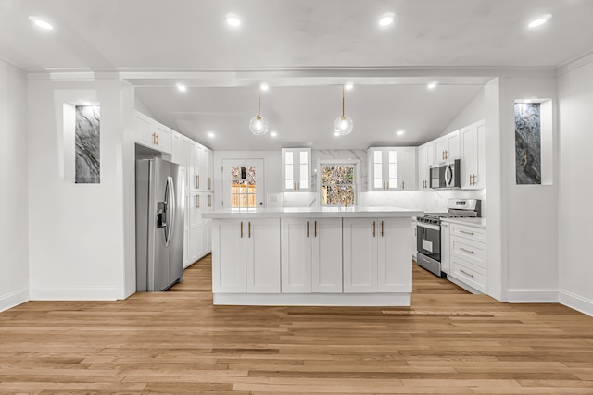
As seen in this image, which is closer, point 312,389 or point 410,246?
point 312,389

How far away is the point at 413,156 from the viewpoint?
6.00 metres

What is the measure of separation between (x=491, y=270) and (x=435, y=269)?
1.21m

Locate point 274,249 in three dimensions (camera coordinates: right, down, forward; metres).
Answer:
(-0.23, 0.54, 3.16)

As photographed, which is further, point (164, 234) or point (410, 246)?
point (164, 234)

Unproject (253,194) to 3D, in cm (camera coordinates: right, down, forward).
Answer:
(-96, -6, 671)

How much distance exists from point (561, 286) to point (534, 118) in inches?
73.6

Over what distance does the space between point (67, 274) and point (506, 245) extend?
15.9 feet

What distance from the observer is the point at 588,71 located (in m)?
2.98

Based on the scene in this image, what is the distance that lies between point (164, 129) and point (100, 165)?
1.25 metres

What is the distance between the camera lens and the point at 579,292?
3061 mm

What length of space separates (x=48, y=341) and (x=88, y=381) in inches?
33.4

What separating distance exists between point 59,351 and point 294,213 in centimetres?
216

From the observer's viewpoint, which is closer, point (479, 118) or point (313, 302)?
point (313, 302)

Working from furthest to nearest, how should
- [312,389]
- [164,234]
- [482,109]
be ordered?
[482,109], [164,234], [312,389]

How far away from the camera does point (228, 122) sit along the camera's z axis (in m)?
5.44

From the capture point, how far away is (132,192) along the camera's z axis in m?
3.51

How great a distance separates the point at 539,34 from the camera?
2.61 m

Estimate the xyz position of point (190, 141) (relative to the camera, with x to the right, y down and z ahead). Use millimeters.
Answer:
(-1885, -988, 5363)

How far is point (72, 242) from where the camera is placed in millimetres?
3352

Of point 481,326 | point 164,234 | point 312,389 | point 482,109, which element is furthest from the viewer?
point 482,109

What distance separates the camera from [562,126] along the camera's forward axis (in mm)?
3227

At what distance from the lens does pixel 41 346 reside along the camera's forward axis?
2305mm
